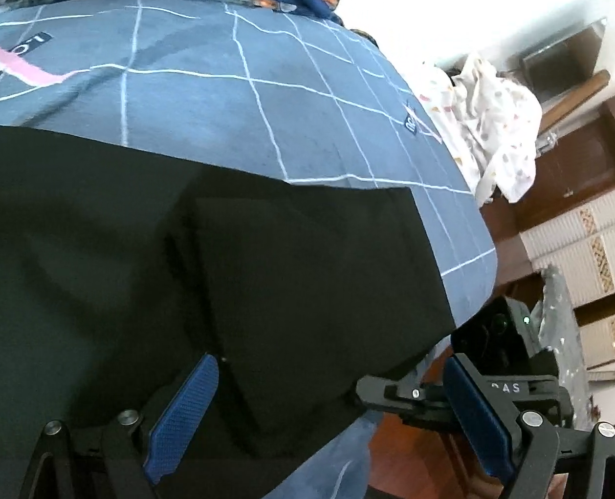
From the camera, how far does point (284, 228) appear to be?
0.661ft

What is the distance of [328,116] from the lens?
31.7 cm

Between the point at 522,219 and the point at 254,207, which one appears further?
the point at 522,219

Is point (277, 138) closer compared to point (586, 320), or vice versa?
point (277, 138)

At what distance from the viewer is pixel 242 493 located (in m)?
0.116

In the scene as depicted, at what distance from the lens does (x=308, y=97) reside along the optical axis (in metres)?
0.310

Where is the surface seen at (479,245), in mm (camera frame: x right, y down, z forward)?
(294, -10, 458)

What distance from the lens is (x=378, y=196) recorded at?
0.966 feet

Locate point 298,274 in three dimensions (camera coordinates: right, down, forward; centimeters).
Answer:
(-0.6, 1.6, 19.4)

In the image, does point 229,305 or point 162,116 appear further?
point 162,116

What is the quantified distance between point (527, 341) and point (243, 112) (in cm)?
28.7

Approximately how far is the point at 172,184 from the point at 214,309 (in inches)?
3.04

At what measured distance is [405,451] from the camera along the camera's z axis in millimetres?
835

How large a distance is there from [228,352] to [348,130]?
0.919 ft

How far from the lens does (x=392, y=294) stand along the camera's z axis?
0.797 feet

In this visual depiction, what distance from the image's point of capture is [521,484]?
0.113 feet

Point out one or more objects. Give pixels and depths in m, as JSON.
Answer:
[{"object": "black pants", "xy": [132, 272], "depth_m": 0.134}, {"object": "bedspread", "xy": [278, 101], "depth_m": 0.275}]

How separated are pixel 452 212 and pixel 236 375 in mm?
409
